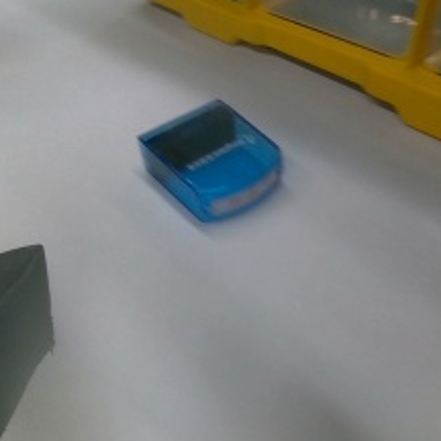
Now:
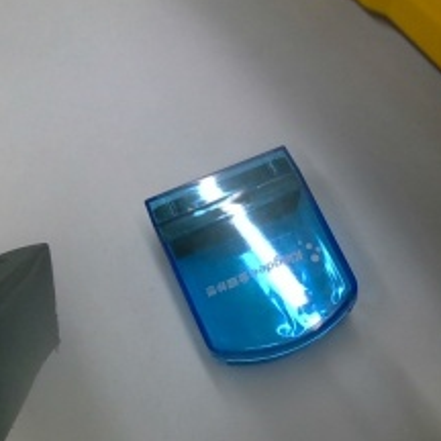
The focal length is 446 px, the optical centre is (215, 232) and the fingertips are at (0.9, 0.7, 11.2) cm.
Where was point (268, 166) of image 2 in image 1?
[212, 110]
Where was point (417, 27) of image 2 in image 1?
[285, 44]
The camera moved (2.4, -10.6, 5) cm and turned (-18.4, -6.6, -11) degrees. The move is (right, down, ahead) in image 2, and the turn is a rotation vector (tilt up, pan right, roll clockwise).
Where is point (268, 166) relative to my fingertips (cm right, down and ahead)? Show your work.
Match in image 1: (212, 110)
Lens distortion: small
With the camera's turn undone = (212, 110) rotated by (18.4, 6.6, 11) degrees = (310, -59)
Disparity in y = -59 − 166 = -225 px
Pixels from centre = -59 − 232 = -291 px
Depth = (focal length × move down − pixels from centre × move ahead) / disparity = (446 × (-10.6) − (-291) × 5) / (-225) = (-4727.6 − (-1455)) / (-225) = -3272.6 / (-225) = 14.5 cm
Right of the camera = (x − centre x) × depth / focal length = (268 − 215) × 14.5 / 446 = 1.7 cm
Down from the camera = (y − centre y) × depth / focal length = (166 − 232) × 14.5 / 446 = -2.1 cm
From the fingertips = (right, down, depth) − fingertips = (1.7, -2.1, 14.5) − (0.9, 0.7, 11.2) = (0.8, -2.8, 3.3) cm
Between the fingers? no
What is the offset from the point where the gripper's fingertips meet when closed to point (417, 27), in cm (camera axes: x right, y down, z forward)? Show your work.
Match in image 1: (285, 44)
Lens distortion: small
With the camera's turn undone = (285, 44) rotated by (18.4, 6.6, 11) degrees = (421, -140)
Disparity in y = -140 − 27 = -167 px
Pixels from centre = -140 − 232 = -372 px
Depth = (focal length × move down − pixels from centre × move ahead) / disparity = (446 × (-10.6) − (-372) × 5) / (-167) = (-4727.6 − (-1860)) / (-167) = -2867.6 / (-167) = 17.2 cm
Right of the camera = (x − centre x) × depth / focal length = (417 − 215) × 17.2 / 446 = 7.8 cm
Down from the camera = (y − centre y) × depth / focal length = (27 − 232) × 17.2 / 446 = -7.9 cm
From the fingertips = (right, down, depth) − fingertips = (7.8, -7.9, 17.2) − (0.9, 0.7, 11.2) = (6.9, -8.6, 6.0) cm
Between the fingers? no
